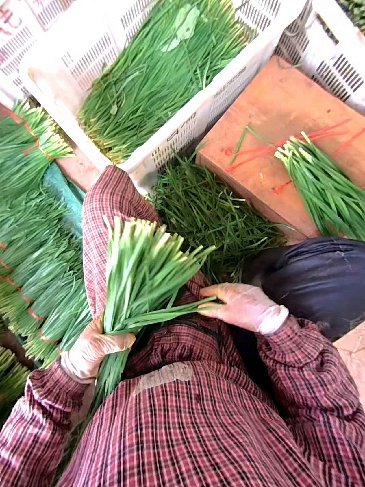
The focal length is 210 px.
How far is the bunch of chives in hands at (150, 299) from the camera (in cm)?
34.2
